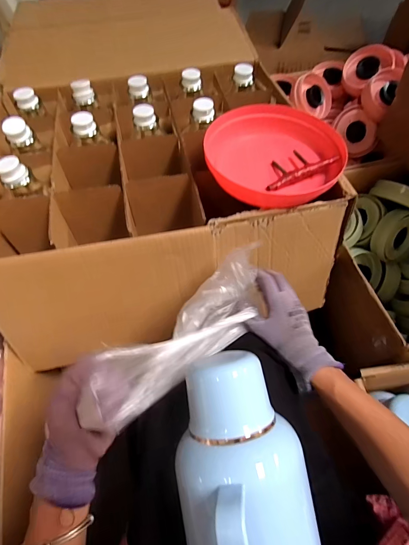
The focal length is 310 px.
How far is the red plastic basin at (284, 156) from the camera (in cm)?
53.5
